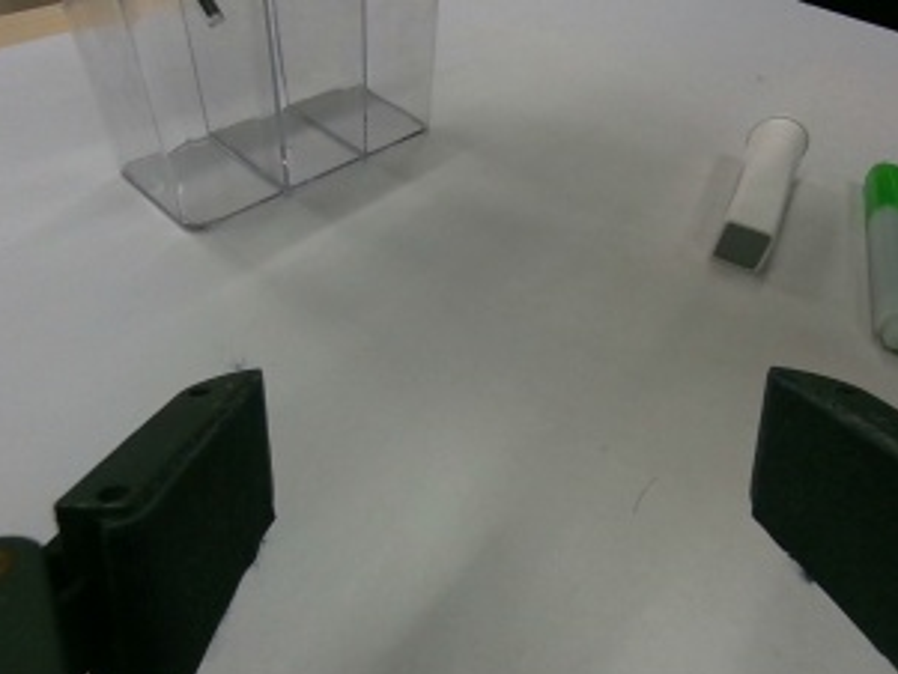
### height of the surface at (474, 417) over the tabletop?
Measured up from the tabletop, the surface at (474, 417) is at 0.0 centimeters.

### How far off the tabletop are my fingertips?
The fingertips are 6.7 centimeters off the tabletop.

